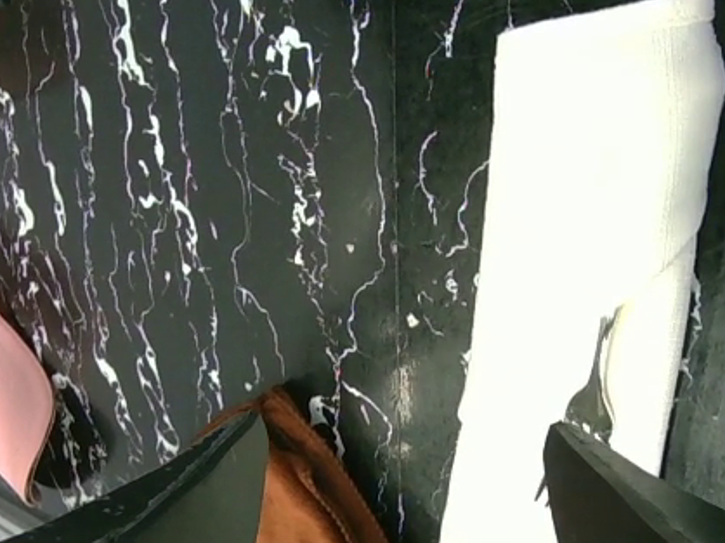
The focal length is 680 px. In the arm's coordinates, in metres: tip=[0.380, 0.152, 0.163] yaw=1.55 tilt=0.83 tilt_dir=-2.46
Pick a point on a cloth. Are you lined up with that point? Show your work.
Cloth: pixel (609, 96)
Going straight down, the gripper lands at: (600, 322)
Error right in the image ~ 0.003 m
Error up in the image ~ 0.077 m
Image right, in the arm's axes = (cos(yaw), sin(yaw)) = (cos(1.55), sin(1.55)) = (0.021, 1.000)
Image up, in the arm's axes = (-sin(yaw), cos(yaw)) = (-1.000, 0.021)
Move = error right * image right + error up * image up = 0.003 * (0.021, 1.000) + 0.077 * (-1.000, 0.021) = (-0.077, 0.005) m
Target = tip + move = (0.380, 0.152) + (-0.077, 0.005) = (0.303, 0.157) m
Distance to move = sqrt((-0.077)**2 + 0.005**2) = 0.077 m
Lined up (within 0.02 m)? 0.077 >= 0.02, so no
